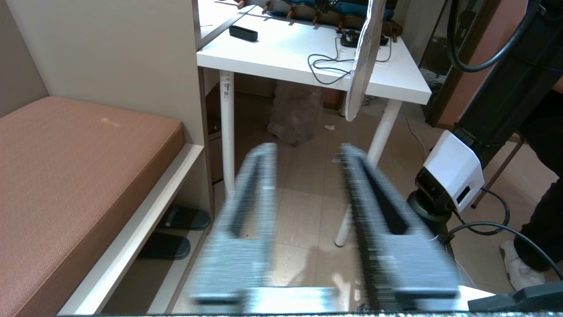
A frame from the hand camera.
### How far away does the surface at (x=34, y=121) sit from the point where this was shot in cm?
77.0cm

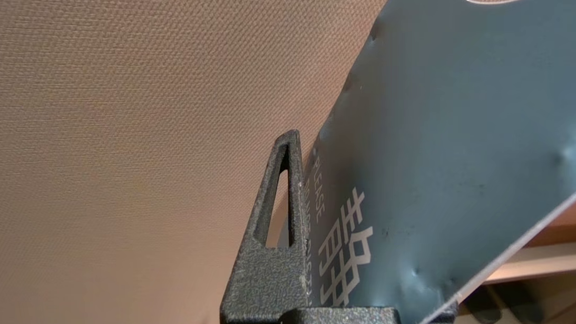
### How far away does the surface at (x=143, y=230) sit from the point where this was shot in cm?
20.1cm

